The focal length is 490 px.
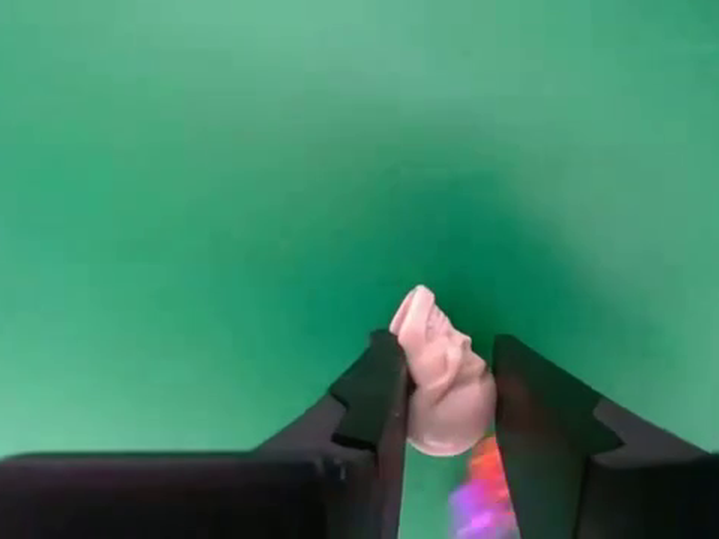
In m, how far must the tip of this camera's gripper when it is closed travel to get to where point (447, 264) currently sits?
0.023

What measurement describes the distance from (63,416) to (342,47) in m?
0.128

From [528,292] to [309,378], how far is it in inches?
2.41

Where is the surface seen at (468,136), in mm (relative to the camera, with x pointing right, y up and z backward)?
(26, 31, -113)

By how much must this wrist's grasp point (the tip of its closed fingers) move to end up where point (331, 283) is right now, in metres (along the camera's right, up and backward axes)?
(-0.028, 0.016, -0.018)

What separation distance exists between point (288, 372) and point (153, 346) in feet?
0.125

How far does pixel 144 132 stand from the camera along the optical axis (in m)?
0.128

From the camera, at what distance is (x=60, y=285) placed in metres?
0.139

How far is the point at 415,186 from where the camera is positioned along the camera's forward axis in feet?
0.385

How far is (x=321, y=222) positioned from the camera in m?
0.123

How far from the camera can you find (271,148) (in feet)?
0.403

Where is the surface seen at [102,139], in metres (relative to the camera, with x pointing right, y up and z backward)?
(-0.065, 0.033, -0.130)

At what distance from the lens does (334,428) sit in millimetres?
65

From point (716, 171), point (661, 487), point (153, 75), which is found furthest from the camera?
point (153, 75)

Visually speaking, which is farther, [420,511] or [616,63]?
[420,511]

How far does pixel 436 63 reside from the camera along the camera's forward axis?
112mm

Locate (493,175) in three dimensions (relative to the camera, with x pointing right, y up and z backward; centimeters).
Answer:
(3.2, 2.2, -11.3)

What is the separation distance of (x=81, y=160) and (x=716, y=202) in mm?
157

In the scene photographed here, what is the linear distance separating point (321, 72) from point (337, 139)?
1.6cm

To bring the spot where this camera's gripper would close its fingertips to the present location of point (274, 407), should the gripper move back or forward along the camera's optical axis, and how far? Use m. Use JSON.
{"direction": "forward", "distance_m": 0.027}

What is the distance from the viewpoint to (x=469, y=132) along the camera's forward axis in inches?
4.45

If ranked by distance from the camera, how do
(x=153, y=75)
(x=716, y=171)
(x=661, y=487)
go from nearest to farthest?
1. (x=661, y=487)
2. (x=716, y=171)
3. (x=153, y=75)

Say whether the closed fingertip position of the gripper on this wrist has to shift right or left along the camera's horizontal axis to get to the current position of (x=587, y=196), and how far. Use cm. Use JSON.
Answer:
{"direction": "right", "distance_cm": 3.3}

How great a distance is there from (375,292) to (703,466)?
9.1 cm

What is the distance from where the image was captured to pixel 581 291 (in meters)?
0.113

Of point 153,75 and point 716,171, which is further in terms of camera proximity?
point 153,75
